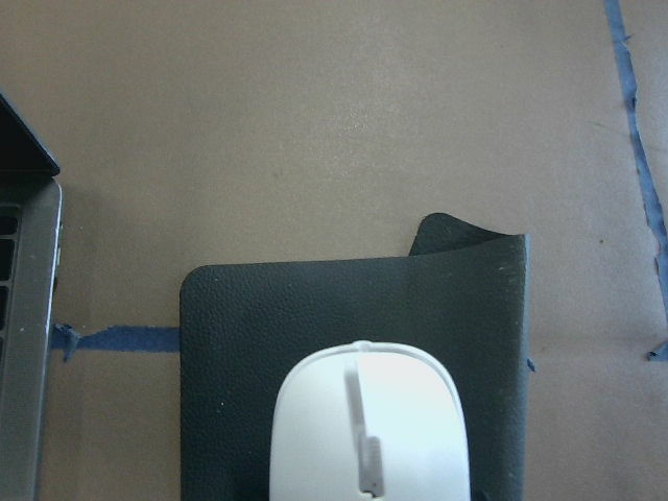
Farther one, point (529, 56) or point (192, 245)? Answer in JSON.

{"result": "point (529, 56)"}

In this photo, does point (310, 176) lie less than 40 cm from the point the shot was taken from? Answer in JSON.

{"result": true}

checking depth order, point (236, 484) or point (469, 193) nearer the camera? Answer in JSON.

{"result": "point (236, 484)"}

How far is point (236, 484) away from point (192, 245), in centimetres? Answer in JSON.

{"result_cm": 9.6}

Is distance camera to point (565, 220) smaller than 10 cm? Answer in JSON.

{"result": false}

